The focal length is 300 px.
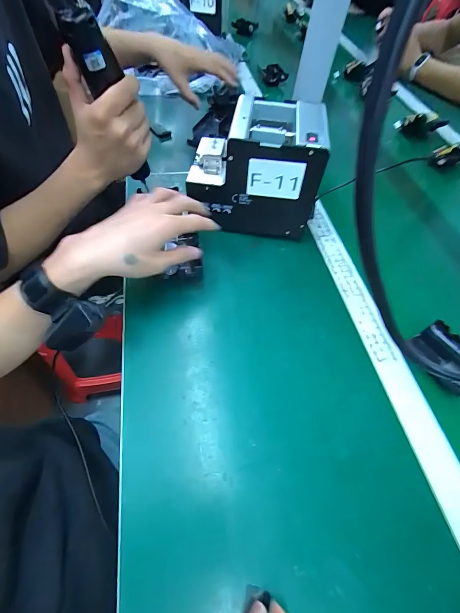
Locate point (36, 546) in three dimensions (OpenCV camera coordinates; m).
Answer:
(-0.207, 0.258, 0.318)

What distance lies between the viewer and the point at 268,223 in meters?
0.446

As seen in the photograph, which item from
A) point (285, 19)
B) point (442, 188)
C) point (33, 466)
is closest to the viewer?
point (33, 466)

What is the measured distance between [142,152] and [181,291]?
0.191 metres

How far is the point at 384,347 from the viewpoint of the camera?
1.234 feet

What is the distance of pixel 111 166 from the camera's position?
394 millimetres

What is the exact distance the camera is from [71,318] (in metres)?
0.300

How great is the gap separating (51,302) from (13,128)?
0.962 ft

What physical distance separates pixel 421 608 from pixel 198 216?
1.396 ft

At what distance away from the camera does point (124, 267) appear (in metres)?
0.305

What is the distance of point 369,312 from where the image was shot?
404 mm

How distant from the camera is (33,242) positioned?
42.9 cm

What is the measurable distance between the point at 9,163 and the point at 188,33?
1.772 feet

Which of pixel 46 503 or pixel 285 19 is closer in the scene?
pixel 46 503

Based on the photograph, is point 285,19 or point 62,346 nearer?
point 62,346

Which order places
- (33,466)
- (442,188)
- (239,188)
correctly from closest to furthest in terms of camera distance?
(33,466) → (239,188) → (442,188)

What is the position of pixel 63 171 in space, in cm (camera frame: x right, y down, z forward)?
(-22.0, -17.8, 39.2)

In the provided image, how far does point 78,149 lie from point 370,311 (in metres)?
0.435

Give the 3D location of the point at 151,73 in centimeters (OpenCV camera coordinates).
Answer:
(-17.8, -53.0, 67.4)

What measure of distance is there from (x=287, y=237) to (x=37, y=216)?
0.364m

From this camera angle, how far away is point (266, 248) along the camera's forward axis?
1.518 ft

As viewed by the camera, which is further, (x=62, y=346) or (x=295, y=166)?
(x=295, y=166)

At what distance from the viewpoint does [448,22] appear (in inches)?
37.63
